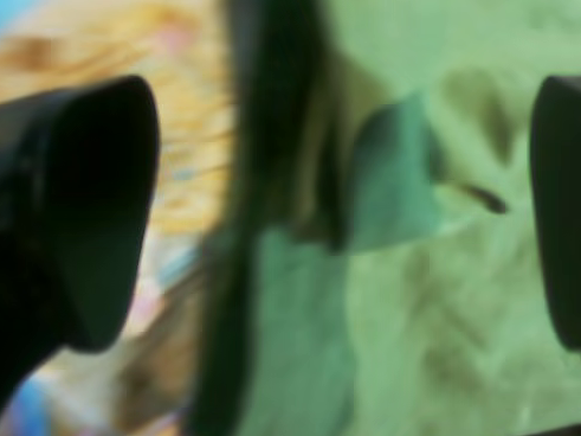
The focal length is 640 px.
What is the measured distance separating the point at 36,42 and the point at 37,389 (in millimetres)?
77

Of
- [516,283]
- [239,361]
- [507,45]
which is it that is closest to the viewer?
[507,45]

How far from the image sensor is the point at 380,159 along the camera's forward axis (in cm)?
15.0

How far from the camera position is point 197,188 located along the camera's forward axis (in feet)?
0.518

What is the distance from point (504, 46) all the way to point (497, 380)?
118mm

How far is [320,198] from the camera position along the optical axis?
162 mm

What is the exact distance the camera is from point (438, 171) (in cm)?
15.8

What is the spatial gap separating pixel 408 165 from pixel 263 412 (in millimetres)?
77

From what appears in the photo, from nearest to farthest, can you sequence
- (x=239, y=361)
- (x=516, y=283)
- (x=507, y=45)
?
(x=507, y=45) → (x=239, y=361) → (x=516, y=283)

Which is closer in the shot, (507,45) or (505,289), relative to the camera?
(507,45)

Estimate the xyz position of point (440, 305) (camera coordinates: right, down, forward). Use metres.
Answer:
(0.046, 0.026, 0.196)

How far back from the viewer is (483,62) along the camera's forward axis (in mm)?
148

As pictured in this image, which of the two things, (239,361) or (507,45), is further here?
(239,361)

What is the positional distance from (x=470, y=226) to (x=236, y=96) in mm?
85

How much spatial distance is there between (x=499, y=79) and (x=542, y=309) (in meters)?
0.097

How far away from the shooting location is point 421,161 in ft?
0.508

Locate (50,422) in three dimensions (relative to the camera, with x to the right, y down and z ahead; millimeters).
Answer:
(-54, 46, 160)

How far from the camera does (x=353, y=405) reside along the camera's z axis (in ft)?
0.632

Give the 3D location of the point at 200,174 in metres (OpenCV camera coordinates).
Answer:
(-0.021, -0.011, 0.157)

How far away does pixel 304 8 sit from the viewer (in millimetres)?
151

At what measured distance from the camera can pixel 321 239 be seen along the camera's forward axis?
0.172m

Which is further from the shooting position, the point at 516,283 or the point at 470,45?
the point at 516,283
